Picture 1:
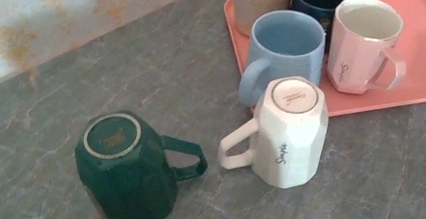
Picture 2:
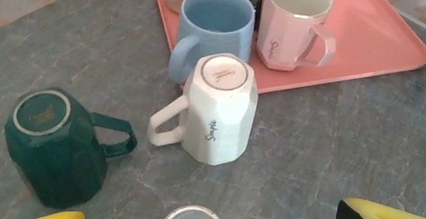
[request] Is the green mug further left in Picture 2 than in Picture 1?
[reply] Yes
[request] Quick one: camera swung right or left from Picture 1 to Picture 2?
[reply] Right
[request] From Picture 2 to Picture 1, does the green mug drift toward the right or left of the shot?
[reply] Right
